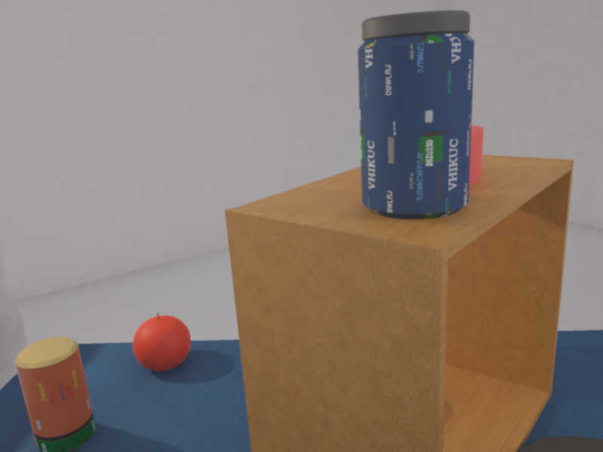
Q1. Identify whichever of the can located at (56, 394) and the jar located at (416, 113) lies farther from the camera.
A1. the can

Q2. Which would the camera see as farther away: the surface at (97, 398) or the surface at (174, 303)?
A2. the surface at (174, 303)

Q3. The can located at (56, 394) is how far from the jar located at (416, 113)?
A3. 19.4 inches

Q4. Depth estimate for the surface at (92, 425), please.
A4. 24.3 inches

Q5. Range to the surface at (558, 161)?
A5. 21.7 inches

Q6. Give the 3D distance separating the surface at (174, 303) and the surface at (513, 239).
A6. 90.7 inches

